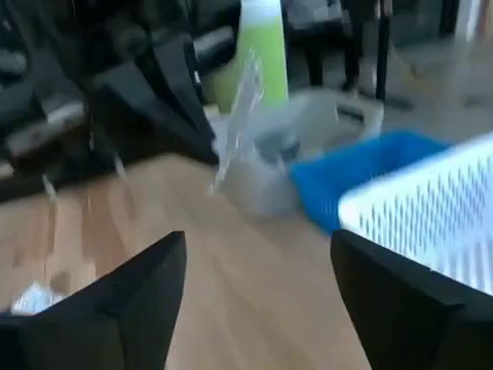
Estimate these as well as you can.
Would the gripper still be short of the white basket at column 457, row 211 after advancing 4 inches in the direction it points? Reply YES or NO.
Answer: YES
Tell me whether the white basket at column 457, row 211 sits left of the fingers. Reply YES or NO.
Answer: NO
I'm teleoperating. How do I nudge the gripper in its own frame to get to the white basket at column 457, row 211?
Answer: 7.1 inches to the right / 2.5 inches down / 6.3 inches forward
